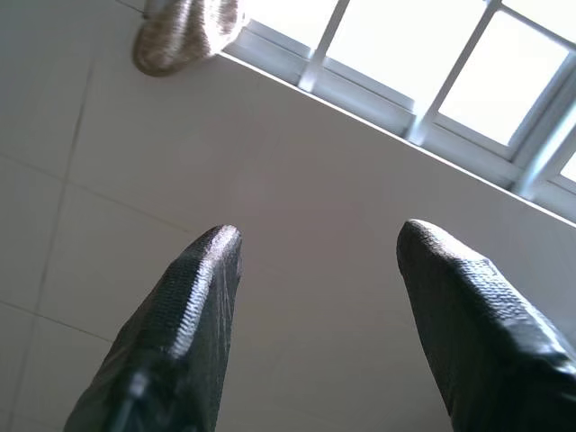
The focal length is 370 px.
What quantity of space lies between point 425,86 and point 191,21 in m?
0.329

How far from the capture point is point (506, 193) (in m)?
0.482

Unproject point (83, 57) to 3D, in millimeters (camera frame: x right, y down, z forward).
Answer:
(-247, -184, 435)

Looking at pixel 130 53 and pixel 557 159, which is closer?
pixel 130 53

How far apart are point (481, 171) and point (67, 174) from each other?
0.596 meters

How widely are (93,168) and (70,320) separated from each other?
0.264m

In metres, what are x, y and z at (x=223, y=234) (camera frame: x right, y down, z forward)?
(-0.017, 0.006, 0.093)

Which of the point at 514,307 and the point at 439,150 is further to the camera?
the point at 439,150

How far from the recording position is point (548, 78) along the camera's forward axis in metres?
0.523

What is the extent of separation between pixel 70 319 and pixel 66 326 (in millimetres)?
16

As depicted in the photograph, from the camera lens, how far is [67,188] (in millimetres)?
502

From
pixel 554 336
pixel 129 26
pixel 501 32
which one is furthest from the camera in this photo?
pixel 501 32

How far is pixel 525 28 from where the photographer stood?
0.497 metres

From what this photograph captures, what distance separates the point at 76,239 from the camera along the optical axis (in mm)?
528

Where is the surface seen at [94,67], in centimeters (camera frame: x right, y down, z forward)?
(-23.5, -17.3, 43.8)

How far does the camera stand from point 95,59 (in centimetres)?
43.5

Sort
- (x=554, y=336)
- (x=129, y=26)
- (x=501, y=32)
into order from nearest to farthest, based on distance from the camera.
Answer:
(x=554, y=336) → (x=129, y=26) → (x=501, y=32)

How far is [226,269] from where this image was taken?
0.083m

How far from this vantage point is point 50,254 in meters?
0.539

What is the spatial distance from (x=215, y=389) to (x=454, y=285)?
0.163 ft

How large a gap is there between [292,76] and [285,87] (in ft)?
0.254

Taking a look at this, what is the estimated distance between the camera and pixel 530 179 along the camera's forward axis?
21.25 inches

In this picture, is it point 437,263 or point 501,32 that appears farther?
point 501,32
